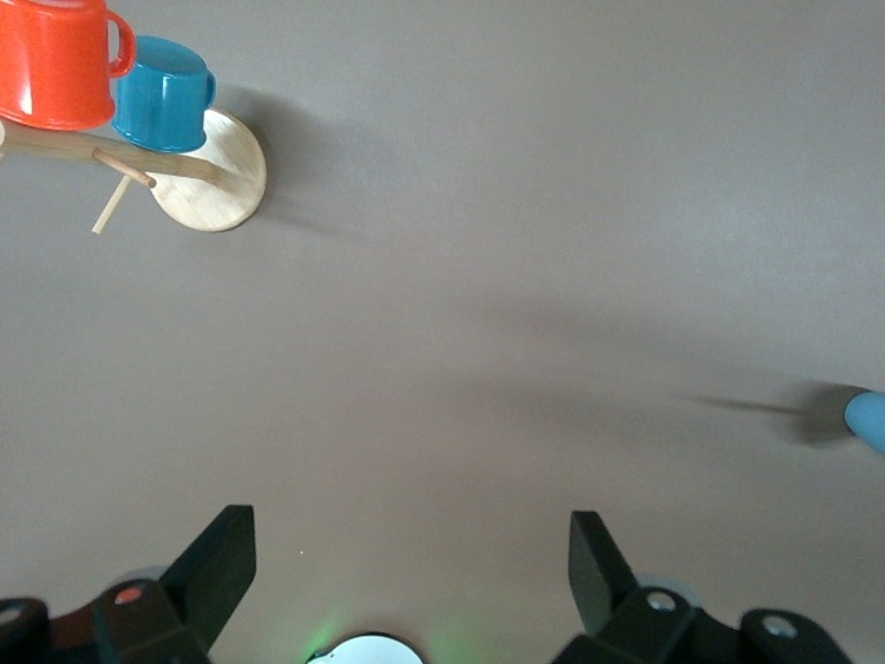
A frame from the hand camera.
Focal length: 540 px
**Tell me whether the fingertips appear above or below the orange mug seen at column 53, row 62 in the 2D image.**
Below

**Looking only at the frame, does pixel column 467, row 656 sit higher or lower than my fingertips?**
Lower

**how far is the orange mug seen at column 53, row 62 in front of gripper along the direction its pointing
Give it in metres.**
0.159 m

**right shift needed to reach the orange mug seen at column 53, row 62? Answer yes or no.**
No

